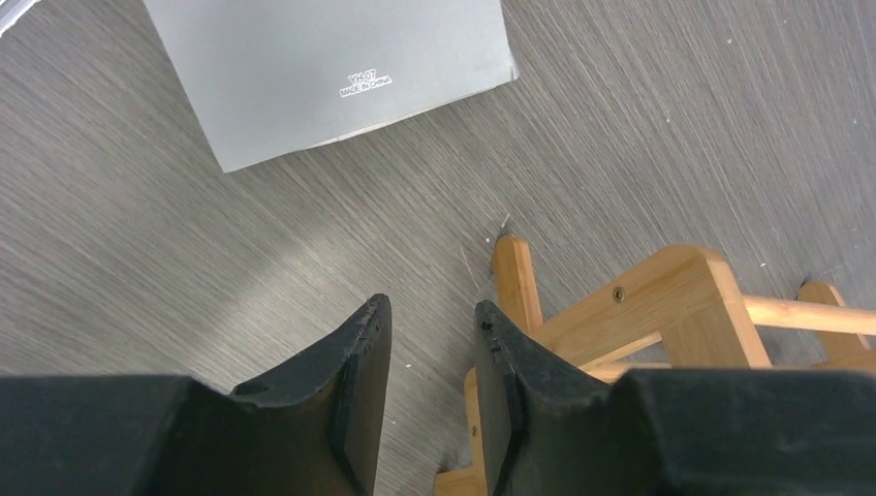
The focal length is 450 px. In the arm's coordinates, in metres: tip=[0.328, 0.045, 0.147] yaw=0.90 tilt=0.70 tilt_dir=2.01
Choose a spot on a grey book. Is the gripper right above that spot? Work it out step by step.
Grey book: at (330, 71)
Going straight down, the gripper lands at: (355, 228)
Offset right in the picture ≈ -0.016 m
Offset up in the picture ≈ 0.084 m
Picture right, in the arm's axes = (cos(yaw), sin(yaw)) = (cos(0.90), sin(0.90)) = (0.622, 0.783)
Picture up, in the arm's axes = (-sin(yaw), cos(yaw)) = (-0.783, 0.622)
Move = offset right · picture right + offset up · picture up = -0.016 · (0.622, 0.783) + 0.084 · (-0.783, 0.622) = (-0.076, 0.040) m
Goal = tip + move = (0.328, 0.045) + (-0.076, 0.040) = (0.252, 0.085) m
Length of the move = √((-0.076)² + 0.040²) = 0.086 m
Lined up (within 0.02 m)? 0.086 ≥ 0.02, so no
